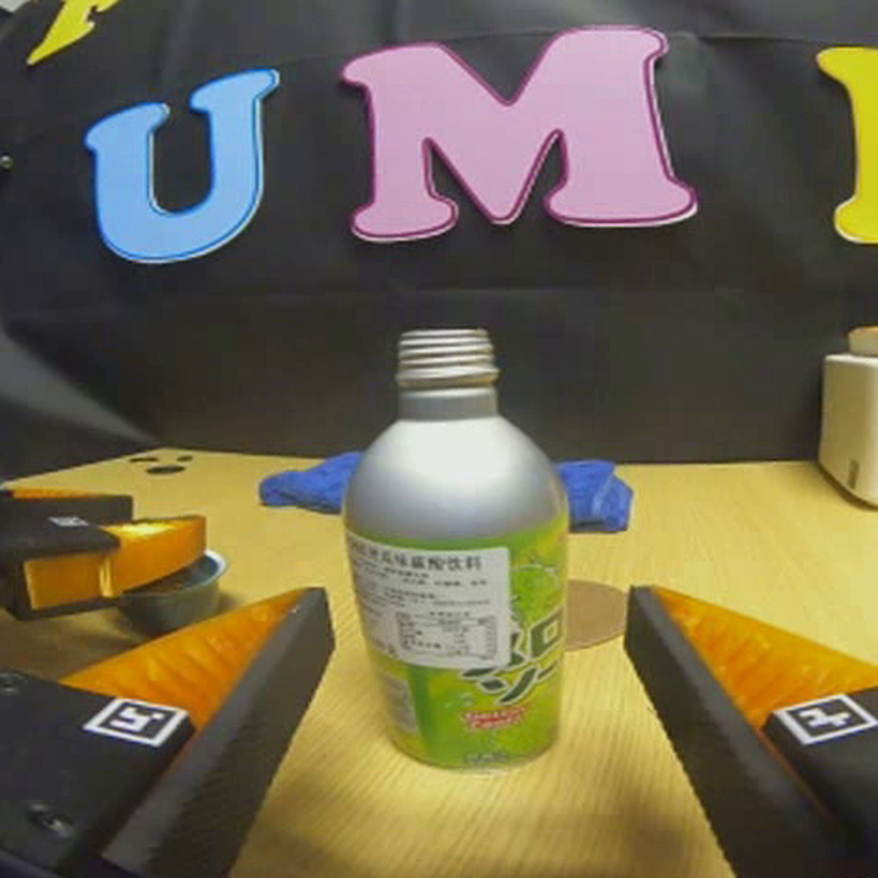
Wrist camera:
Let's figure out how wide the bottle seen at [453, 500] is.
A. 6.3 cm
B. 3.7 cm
A. 6.3 cm
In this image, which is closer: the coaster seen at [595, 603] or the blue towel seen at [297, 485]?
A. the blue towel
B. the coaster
B. the coaster
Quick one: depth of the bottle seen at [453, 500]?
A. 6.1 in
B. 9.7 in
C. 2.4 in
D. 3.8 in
A. 6.1 in
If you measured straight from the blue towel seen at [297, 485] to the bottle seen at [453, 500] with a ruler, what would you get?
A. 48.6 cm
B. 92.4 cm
A. 48.6 cm
